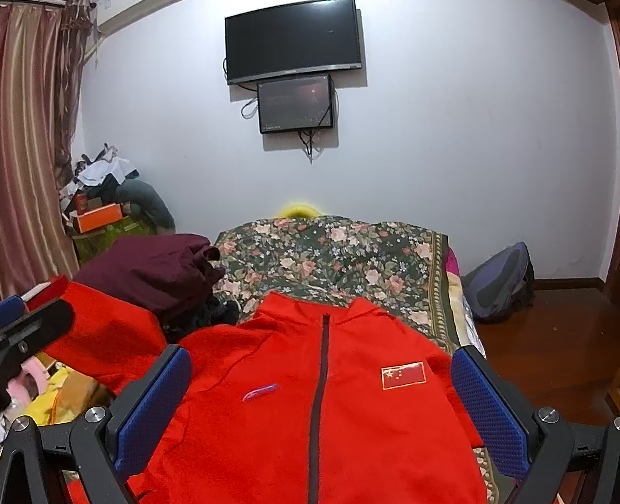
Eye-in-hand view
Point to a backpack. If it isn't there, say "skip".
Answer:
(498, 287)
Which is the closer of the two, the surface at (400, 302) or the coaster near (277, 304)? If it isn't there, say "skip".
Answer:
skip
Give the pixel coordinates of a wall-mounted TV. If it isn't there, say "skip".
Answer:
(293, 39)
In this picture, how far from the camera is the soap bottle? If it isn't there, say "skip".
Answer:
skip
